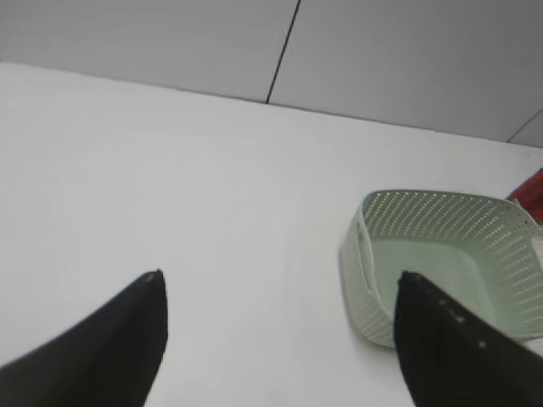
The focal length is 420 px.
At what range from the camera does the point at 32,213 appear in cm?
44.9

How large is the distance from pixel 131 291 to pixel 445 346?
2.85 inches

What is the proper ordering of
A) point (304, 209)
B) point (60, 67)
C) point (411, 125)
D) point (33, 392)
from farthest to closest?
point (411, 125) → point (60, 67) → point (304, 209) → point (33, 392)

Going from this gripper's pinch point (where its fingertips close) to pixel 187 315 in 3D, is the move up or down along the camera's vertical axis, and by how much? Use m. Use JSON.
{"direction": "down", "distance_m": 0.090}

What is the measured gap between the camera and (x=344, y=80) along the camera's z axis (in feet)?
1.95

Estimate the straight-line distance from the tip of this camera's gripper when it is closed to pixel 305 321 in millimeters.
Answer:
328

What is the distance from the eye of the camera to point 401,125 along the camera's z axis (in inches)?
26.21

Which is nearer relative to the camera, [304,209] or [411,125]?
[304,209]

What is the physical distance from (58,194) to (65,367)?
44.5 centimetres

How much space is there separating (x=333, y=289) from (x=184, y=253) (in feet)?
0.55

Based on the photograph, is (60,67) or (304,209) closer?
(304,209)

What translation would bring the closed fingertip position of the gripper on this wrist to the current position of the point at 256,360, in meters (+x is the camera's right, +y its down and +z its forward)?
(-0.019, 0.130, 0.281)

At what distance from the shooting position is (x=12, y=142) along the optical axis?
1.631 feet

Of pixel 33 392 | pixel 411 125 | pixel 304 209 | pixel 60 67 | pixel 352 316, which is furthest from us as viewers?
pixel 411 125

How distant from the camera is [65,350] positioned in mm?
78

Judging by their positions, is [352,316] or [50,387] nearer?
[50,387]

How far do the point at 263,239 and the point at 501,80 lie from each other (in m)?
0.41

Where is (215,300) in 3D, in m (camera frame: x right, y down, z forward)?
(-0.059, 0.111, 0.426)

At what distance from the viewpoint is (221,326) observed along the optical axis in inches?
16.25

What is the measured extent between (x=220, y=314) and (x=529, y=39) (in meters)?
0.52

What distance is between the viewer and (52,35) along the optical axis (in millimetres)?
536

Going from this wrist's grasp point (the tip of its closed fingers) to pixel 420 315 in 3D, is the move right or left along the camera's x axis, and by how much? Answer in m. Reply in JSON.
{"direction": "right", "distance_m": 0.033}

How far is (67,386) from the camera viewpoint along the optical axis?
0.219ft

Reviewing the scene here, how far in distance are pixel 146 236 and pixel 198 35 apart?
265 mm

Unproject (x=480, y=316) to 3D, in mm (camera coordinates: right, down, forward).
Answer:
(228, 138, 462)

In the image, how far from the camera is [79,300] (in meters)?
0.40

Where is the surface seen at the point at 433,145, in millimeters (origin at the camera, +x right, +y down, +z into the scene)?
(237, -69, 623)
